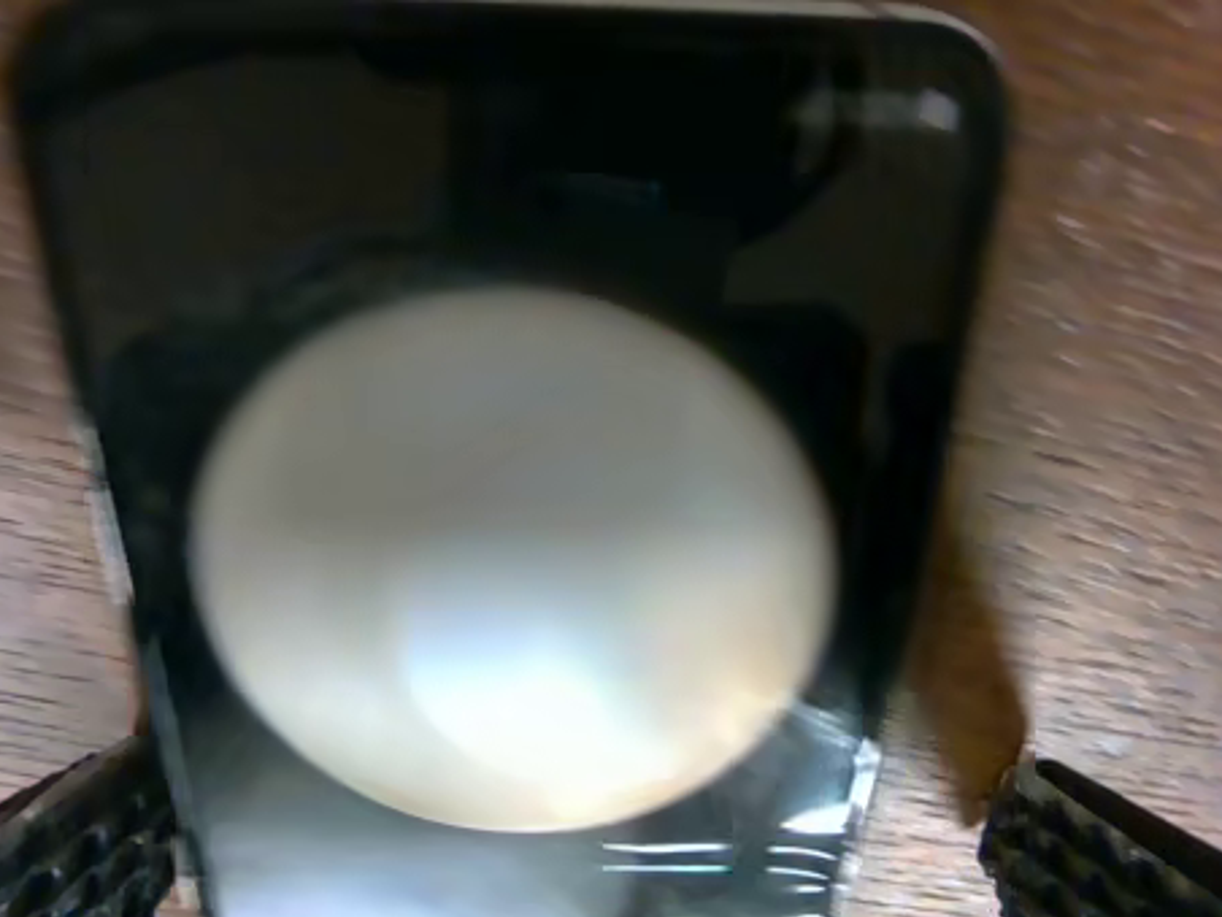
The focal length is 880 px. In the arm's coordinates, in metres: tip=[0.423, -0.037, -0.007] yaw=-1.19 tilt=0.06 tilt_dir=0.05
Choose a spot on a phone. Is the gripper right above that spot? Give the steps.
Phone: at (523, 407)
Where the gripper would land: (595, 799)
Gap right in the image ≈ -0.006 m
Gap up in the image ≈ 0.046 m
Image right, in the arm's axes = (cos(yaw), sin(yaw)) = (cos(-1.19), sin(-1.19)) = (0.372, -0.928)
Image up, in the arm's axes = (-sin(yaw), cos(yaw)) = (0.928, 0.372)
Move = gap right × image right + gap up × image up = -0.006 × (0.372, -0.928) + 0.046 × (0.928, 0.372) = (0.040, 0.023) m
New position = tip + move = (0.423, -0.037) + (0.040, 0.023) = (0.463, -0.014) m
Length of the move = √(0.040² + 0.023²) = 0.046 m
Lined up (within 0.02 m)? 0.046 ≥ 0.02, so no
